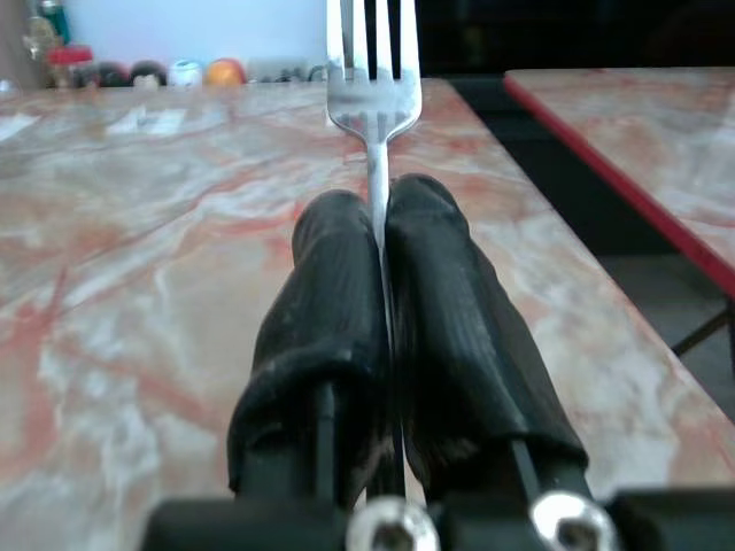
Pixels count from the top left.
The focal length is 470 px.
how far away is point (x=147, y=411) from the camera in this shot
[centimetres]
21.6cm
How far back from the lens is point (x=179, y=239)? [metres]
0.346m
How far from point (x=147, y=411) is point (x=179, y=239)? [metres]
0.162m
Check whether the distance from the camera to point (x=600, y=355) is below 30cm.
Yes
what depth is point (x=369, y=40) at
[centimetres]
11.9cm
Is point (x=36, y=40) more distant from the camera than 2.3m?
No
